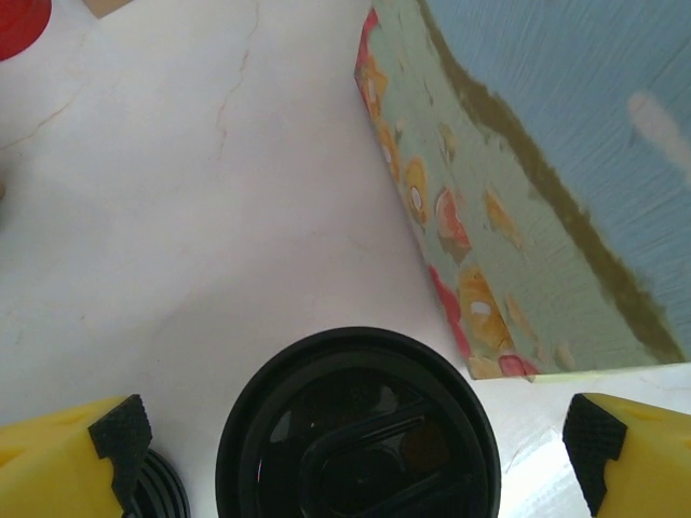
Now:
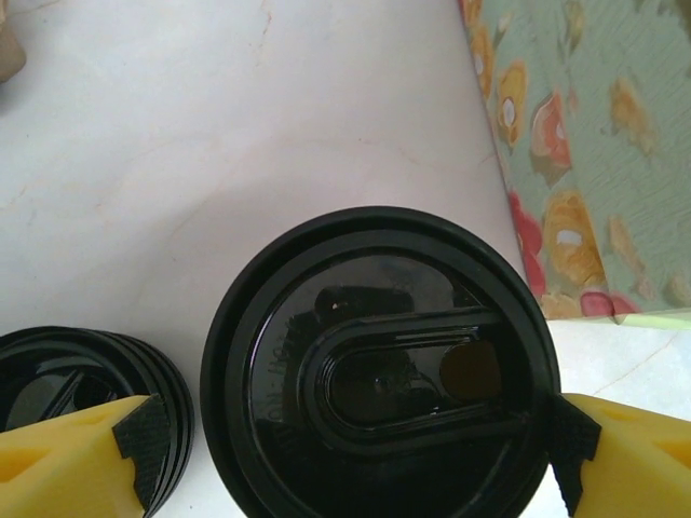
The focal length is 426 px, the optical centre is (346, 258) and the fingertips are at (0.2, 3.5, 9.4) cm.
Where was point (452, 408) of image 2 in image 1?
[416, 482]
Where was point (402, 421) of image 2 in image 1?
[380, 502]
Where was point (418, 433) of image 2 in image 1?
[395, 508]
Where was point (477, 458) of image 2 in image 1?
out of view
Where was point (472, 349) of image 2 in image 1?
[423, 430]
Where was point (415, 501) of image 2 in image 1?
out of view
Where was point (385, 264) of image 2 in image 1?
[348, 381]
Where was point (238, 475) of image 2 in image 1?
out of view
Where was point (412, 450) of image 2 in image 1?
out of view
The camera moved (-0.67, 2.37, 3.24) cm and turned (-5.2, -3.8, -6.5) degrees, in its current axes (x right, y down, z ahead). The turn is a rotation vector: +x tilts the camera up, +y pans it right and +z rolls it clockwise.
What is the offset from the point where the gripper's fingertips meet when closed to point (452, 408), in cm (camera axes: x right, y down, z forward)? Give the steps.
Same point in image 1: (416, 482)
Lens distortion: small
With the camera's turn undone = (416, 482) rotated by (5.2, 3.8, 6.5) degrees = (419, 445)
Disparity in y = 445 − 408 = 37 px
Pixels from centre = 445 − 258 = 187 px
Depth = (focal length × move down − pixels from centre × move ahead) ÷ disparity = (426 × 2.37 − 187 × 3.24) ÷ 37 = (1009.62 − 605.88) ÷ 37 = 403.74 ÷ 37 = 10.9 cm
Right of the camera = (x − centre x) × depth ÷ focal length = (452 − 346) × 10.9 ÷ 426 = 2.7 cm
Down from the camera = (y − centre y) × depth ÷ focal length = (408 − 258) × 10.9 ÷ 426 = 3.8 cm
Offset = (right, down, depth) − fingertips = (2.7, 3.8, 10.9) − (0.2, 3.5, 9.4) = (2.5, 0.3, 1.5) cm
Between the fingers? maybe
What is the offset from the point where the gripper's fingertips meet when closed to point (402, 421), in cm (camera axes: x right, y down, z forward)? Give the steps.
Same point in image 1: (380, 502)
Lens distortion: small
With the camera's turn undone = (380, 502) rotated by (5.2, 3.8, 6.5) degrees = (382, 458)
Disparity in y = 458 − 421 = 37 px
Pixels from centre = 458 − 258 = 200 px
Depth = (focal length × move down − pixels from centre × move ahead) ÷ disparity = (426 × 2.37 − 200 × 3.24) ÷ 37 = (1009.62 − 648) ÷ 37 = 361.62 ÷ 37 = 9.8 cm
Right of the camera = (x − centre x) × depth ÷ focal length = (402 − 346) × 9.8 ÷ 426 = 1.3 cm
Down from the camera = (y − centre y) × depth ÷ focal length = (421 − 258) × 9.8 ÷ 426 = 3.7 cm
Offset = (right, down, depth) − fingertips = (1.3, 3.7, 9.8) − (0.2, 3.5, 9.4) = (1.1, 0.2, 0.4) cm
Between the fingers? yes
